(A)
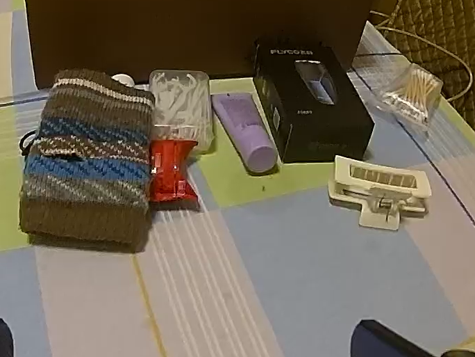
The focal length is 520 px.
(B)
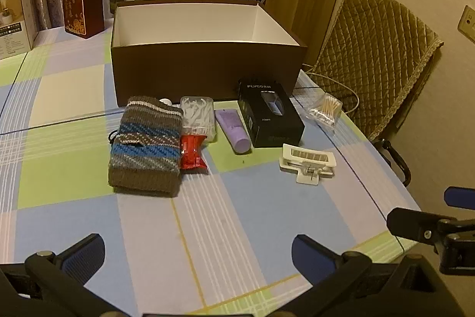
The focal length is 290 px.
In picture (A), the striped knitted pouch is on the left.
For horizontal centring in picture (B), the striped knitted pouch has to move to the right.
